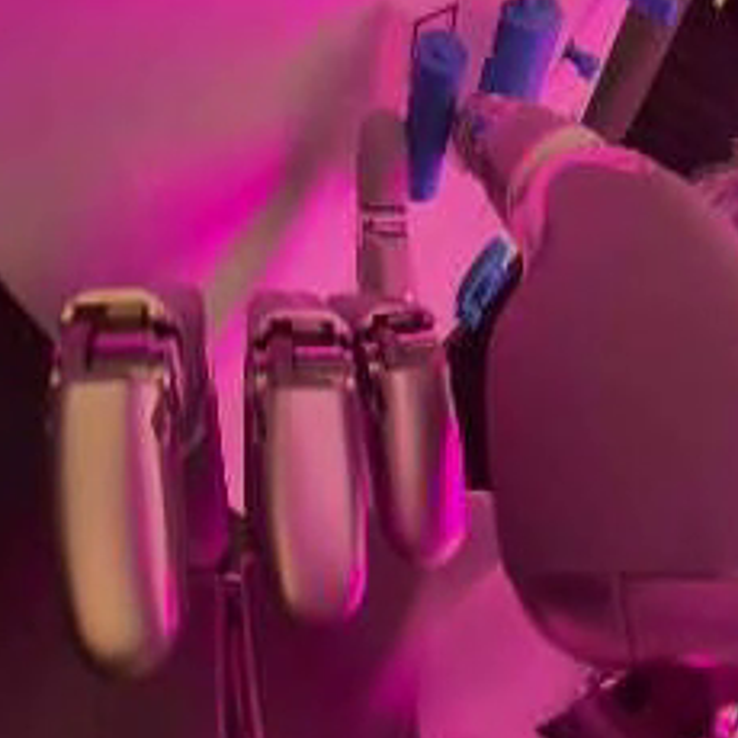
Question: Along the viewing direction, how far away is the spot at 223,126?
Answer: From where the picture was taken, the spot at 223,126 is about 10.0 cm away.

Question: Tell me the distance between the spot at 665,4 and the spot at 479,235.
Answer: From the spot at 665,4 to the spot at 479,235 it is 18.5 cm.

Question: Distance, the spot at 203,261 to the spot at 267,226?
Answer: The distance from the spot at 203,261 to the spot at 267,226 is 2.4 cm.

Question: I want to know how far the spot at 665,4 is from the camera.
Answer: Looking through the camera, the spot at 665,4 is about 15.1 cm away.

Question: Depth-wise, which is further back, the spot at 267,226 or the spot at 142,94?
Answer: Comparing the spot at 267,226 with the spot at 142,94, the object at greater depth is the spot at 267,226.

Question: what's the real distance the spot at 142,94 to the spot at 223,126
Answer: A straight line from the spot at 142,94 to the spot at 223,126 would be 2.4 cm long.

